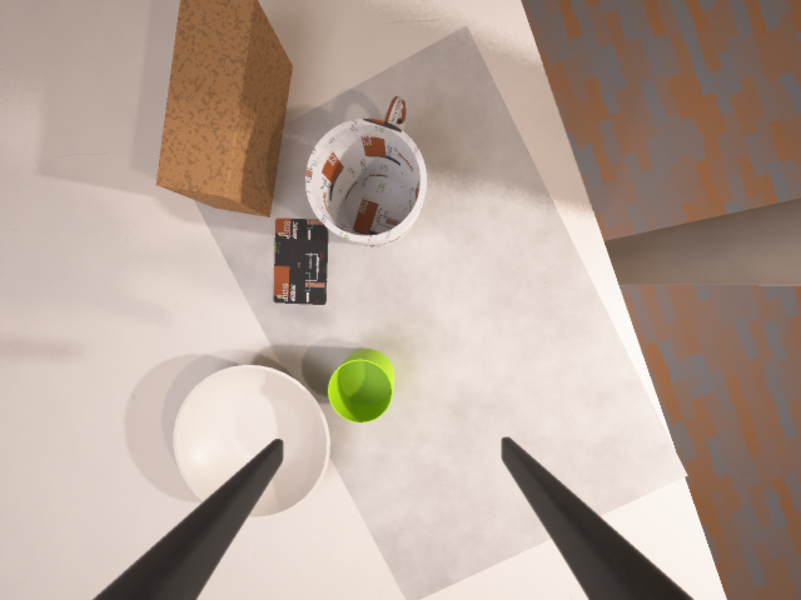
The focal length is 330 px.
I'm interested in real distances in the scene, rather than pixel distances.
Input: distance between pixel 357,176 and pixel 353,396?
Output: 0.22 m
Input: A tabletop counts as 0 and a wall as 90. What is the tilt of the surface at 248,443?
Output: 0°
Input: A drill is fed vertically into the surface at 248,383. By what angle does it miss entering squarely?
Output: 39°
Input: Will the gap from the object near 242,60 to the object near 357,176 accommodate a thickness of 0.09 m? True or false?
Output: false
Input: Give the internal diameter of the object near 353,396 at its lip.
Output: 0.05 m
